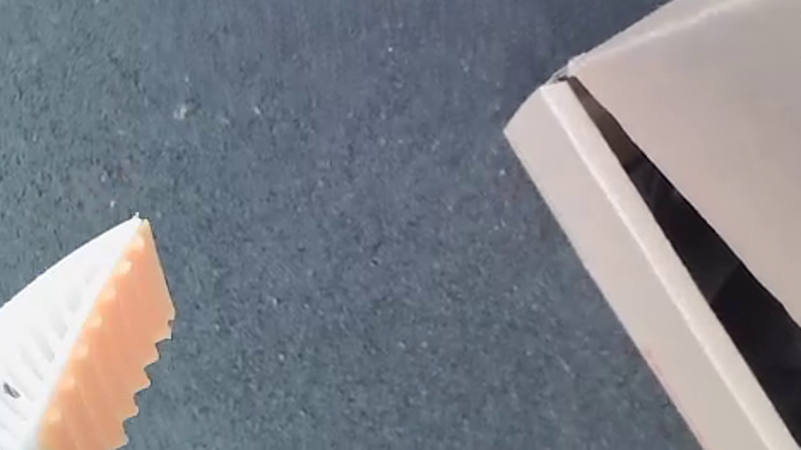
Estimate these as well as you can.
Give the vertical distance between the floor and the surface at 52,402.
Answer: Its height is 18.1 centimeters.
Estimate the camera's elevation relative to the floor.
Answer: It's 27.7 centimeters up.
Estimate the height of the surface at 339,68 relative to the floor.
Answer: Its height is 0.0 centimeters.
